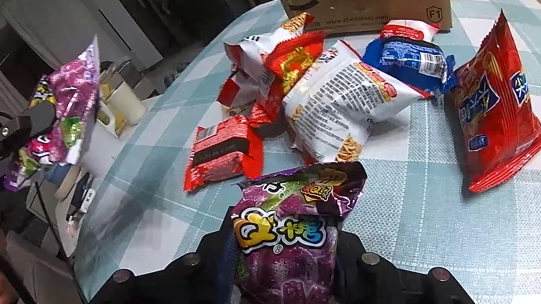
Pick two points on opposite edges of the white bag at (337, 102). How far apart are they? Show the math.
Real size ≈ 5.2 cm
Endpoints: (304, 74), (370, 130)
Apparent size = √((370 − 304)² + (130 − 74)²) = 87 px
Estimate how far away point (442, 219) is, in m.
0.10
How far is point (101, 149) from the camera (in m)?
0.55
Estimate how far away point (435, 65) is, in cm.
13.3
